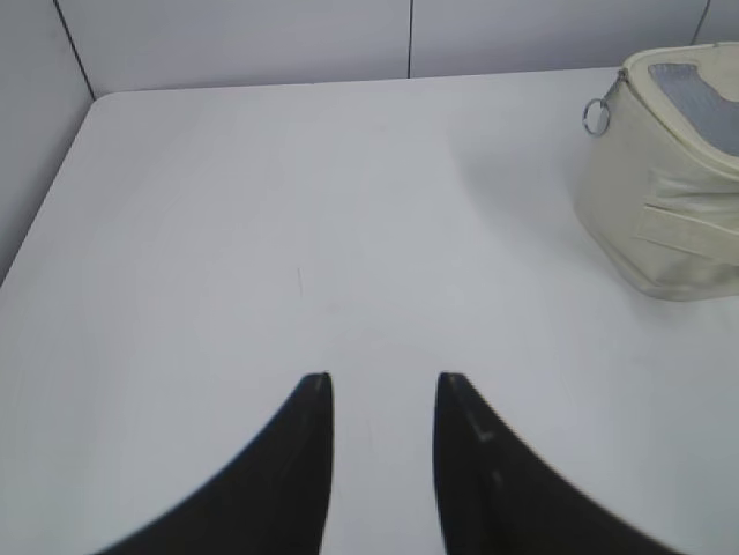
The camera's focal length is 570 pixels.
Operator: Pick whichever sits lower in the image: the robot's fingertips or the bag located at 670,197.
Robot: the robot's fingertips
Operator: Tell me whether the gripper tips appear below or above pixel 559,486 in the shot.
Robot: above
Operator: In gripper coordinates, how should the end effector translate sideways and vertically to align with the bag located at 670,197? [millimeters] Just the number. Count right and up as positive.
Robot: (201, -26)
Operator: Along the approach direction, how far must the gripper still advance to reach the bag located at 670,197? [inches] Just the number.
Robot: 11.2
